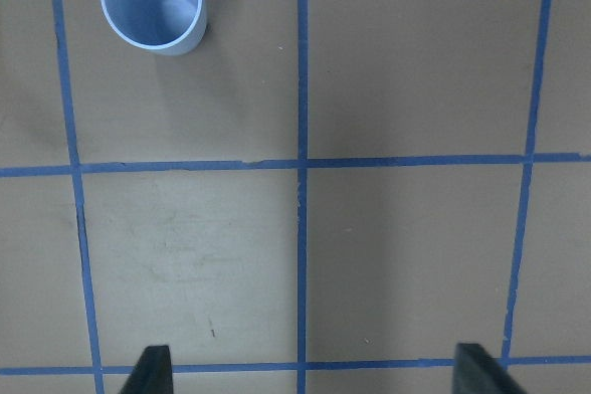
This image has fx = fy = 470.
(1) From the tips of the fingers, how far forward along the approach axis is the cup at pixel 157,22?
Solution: I'd say 33.9 cm.
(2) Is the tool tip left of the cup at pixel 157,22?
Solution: No.
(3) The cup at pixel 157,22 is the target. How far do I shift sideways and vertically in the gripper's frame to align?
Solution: It's 13.6 cm left and 18.4 cm up.
